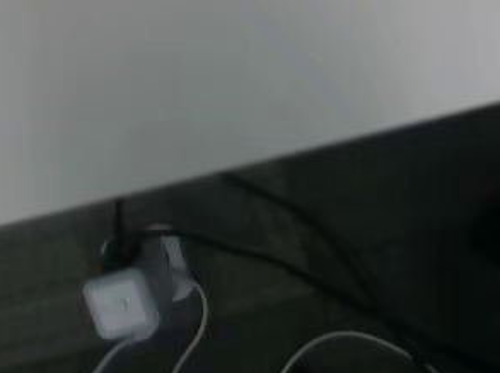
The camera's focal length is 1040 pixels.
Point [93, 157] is 0 mm above the table.
